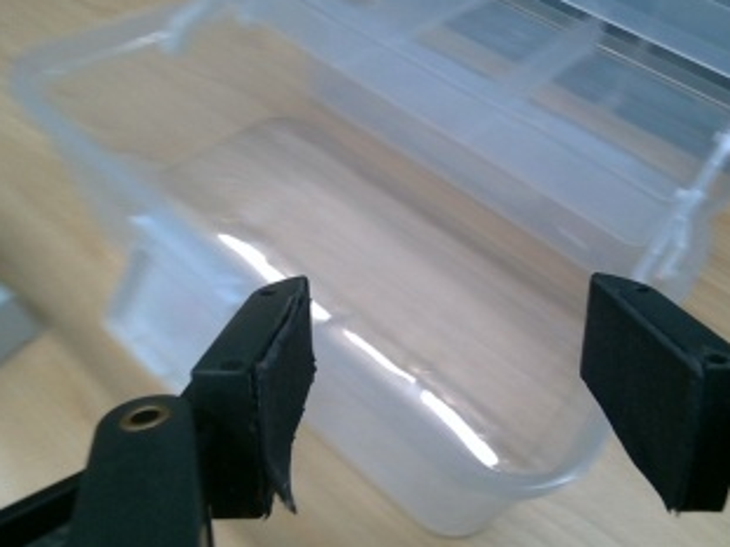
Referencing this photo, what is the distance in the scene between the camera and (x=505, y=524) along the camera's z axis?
0.239m

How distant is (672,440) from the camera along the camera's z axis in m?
0.069

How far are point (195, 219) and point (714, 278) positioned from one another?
1.165 feet

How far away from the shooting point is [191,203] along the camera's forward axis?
345 millimetres

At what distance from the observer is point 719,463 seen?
0.066 meters

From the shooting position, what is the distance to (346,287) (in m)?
0.313

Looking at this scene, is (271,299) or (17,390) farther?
(17,390)

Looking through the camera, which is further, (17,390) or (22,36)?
(22,36)

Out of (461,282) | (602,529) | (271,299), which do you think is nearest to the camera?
(271,299)

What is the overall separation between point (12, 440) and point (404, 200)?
0.255m

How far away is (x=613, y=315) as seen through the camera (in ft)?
0.275

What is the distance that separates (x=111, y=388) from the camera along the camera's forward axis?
27.0 centimetres

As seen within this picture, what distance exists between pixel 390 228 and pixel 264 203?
8.6cm

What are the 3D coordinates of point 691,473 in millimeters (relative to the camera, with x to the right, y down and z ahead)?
(45, 28, 66)

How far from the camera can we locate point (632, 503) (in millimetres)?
245

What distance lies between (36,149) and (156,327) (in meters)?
0.179

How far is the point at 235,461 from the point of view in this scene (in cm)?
7.1

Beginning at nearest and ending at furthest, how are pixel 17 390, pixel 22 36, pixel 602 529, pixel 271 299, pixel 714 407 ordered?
pixel 714 407, pixel 271 299, pixel 602 529, pixel 17 390, pixel 22 36

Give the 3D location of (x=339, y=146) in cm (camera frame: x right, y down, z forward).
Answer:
(-1.9, -9.5, 38.7)

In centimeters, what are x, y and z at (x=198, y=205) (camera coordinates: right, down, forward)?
(-10.8, -4.5, 34.4)

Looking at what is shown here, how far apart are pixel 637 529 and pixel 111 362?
11.03 inches

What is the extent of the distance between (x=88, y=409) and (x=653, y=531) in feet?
0.936

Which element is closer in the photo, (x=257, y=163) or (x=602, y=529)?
(x=602, y=529)
